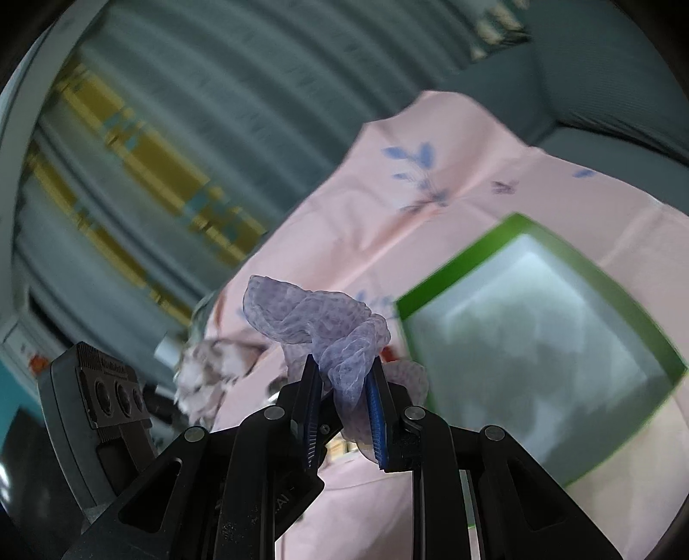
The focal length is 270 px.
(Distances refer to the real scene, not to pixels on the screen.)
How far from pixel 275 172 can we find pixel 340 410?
1.061 meters

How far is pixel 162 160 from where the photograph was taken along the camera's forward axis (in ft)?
2.853

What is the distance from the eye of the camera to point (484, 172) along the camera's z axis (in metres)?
0.490

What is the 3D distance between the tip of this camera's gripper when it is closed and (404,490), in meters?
0.216

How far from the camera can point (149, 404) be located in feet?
3.750

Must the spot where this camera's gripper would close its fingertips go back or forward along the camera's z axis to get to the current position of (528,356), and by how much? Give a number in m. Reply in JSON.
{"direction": "forward", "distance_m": 0.098}

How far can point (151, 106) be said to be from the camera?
0.719m

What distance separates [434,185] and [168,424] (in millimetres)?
2935

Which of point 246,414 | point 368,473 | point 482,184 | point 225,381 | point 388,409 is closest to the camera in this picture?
point 388,409

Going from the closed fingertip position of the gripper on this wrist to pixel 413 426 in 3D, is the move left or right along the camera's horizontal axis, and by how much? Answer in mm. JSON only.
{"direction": "right", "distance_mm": 22}

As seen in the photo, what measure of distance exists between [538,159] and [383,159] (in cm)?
35.5

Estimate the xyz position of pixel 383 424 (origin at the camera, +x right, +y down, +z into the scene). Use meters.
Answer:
(0.013, 0.043, 0.080)

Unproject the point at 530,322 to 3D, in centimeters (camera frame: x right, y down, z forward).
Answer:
(21.5, 3.2, 24.7)

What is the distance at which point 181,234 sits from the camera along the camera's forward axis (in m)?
1.054

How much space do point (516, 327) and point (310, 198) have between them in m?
0.568

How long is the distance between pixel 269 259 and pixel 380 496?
61.4 centimetres

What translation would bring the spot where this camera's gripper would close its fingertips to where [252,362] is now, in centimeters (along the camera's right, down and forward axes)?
(-26.4, 16.4, 60.4)

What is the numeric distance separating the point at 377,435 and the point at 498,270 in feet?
1.026

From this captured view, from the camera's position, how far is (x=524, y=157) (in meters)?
0.424

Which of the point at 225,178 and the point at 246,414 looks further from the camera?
the point at 225,178

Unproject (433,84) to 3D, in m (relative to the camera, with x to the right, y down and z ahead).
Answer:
(0.384, -0.887, 0.814)

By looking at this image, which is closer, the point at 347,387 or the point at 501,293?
the point at 347,387

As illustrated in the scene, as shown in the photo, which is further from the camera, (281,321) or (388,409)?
(281,321)

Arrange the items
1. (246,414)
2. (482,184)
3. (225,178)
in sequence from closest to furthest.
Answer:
1. (482,184)
2. (246,414)
3. (225,178)

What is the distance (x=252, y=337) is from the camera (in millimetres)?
781

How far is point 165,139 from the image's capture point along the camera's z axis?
0.824m

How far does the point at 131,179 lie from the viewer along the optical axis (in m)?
0.876
